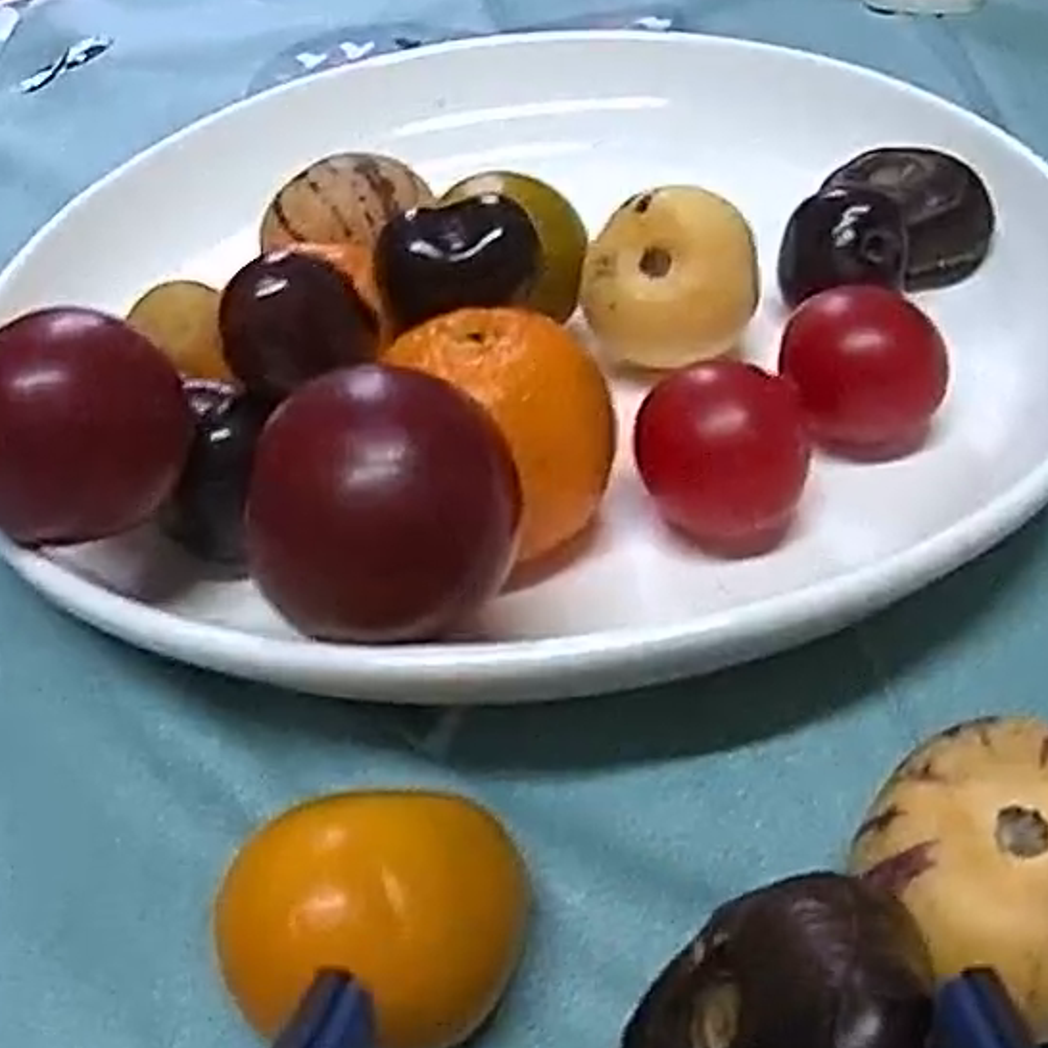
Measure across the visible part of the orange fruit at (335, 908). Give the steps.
Physical span ~ 3.8 cm
Edges: (222, 877), (517, 958)
Apparent span = sqrt((517 - 222)**2 + (958 - 877)**2) = 306 px
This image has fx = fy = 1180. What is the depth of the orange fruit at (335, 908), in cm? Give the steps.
Depth = focal length * physical span / apparent span = 1180 * 3.8 / 306 = 14.7 cm
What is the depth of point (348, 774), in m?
0.180
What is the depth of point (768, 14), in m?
0.422
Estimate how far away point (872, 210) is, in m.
0.239
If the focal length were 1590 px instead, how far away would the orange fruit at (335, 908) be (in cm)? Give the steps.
Depth = focal length * physical span / apparent span = 1590 * 3.8 / 306 = 19.7 cm
